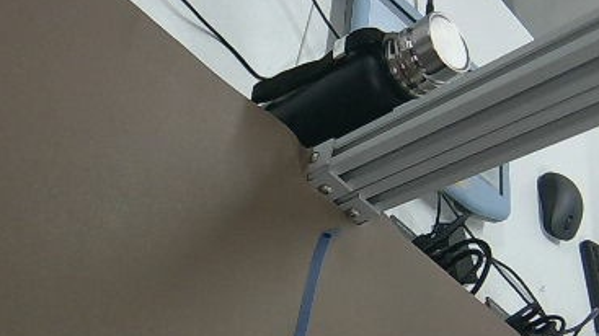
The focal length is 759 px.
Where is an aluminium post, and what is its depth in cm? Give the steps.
Pixel: (513, 98)
Edges: (520, 48), (566, 139)
Size in pixels = √((566 - 520)² + (139 - 48)²) = 102 px
Actual size ≈ 6.4 cm
Distance from the camera = focal length · actual size / size in pixels = 759 · 6.4 / 102 = 47.6 cm
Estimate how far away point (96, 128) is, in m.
0.46
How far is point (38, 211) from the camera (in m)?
0.42
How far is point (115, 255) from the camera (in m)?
0.44
